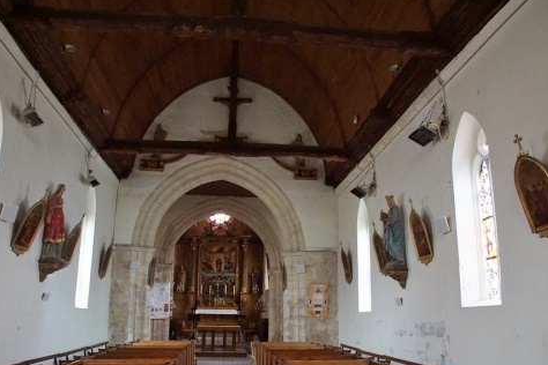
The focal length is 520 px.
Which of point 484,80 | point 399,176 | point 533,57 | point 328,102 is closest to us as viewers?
point 533,57

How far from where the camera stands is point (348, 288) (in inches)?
468

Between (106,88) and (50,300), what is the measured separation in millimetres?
4031

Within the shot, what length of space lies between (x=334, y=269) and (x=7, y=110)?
8698mm

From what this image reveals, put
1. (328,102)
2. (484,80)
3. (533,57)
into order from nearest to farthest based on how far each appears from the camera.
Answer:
(533,57)
(484,80)
(328,102)

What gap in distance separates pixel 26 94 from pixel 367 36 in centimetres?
459

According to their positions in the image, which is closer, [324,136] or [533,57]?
[533,57]

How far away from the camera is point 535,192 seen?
15.5 ft

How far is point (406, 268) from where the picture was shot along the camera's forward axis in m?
8.11

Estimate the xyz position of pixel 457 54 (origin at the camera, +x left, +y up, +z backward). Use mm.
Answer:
(-2309, 1608, -6656)

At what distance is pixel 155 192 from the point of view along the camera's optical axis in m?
13.0

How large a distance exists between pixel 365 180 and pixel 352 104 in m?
1.58

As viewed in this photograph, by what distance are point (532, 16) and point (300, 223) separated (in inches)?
342

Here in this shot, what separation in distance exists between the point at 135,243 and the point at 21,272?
5627 millimetres

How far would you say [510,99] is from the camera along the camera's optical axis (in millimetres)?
5466

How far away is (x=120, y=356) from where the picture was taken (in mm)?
7711

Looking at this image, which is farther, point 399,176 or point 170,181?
point 170,181

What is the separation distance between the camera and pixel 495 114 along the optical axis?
5.75m

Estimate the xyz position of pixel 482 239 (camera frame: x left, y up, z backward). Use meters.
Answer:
(-2.58, -0.71, -6.45)

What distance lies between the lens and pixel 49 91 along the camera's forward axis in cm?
788

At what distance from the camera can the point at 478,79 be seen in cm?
620

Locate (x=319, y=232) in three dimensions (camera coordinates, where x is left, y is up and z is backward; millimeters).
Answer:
(-1159, -1280, -13243)

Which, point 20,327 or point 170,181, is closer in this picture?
point 20,327
